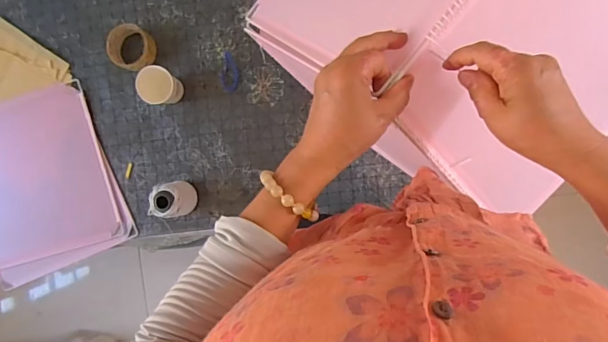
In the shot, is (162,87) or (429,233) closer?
(429,233)

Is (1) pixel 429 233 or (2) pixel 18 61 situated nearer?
(1) pixel 429 233

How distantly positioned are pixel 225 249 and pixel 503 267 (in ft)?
0.664

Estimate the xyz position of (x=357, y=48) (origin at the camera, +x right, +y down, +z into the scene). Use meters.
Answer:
(0.046, -0.104, 0.359)

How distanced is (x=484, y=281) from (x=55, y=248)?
40.99 inches

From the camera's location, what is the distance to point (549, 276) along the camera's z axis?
0.201m

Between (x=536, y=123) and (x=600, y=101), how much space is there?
0.318 metres

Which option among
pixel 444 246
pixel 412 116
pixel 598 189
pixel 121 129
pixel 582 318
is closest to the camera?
pixel 582 318

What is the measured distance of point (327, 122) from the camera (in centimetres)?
34.9

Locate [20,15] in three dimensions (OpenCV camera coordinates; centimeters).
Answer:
(-63.2, -34.5, 94.3)

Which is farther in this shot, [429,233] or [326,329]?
[429,233]

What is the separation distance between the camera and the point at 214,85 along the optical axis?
889mm

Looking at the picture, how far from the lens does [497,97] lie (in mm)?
338

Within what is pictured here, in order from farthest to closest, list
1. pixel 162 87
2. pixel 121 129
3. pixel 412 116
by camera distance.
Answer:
pixel 121 129
pixel 162 87
pixel 412 116

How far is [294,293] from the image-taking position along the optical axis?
0.212m

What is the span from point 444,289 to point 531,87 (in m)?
0.193

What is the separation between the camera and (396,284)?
0.218m

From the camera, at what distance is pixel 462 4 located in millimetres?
354

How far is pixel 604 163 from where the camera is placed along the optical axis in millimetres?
307

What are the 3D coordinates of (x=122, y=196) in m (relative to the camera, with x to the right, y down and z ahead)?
(-0.399, 0.056, 0.917)

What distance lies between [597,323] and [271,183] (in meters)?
0.236

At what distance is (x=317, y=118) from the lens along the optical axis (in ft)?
1.168

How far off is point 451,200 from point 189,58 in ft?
2.290
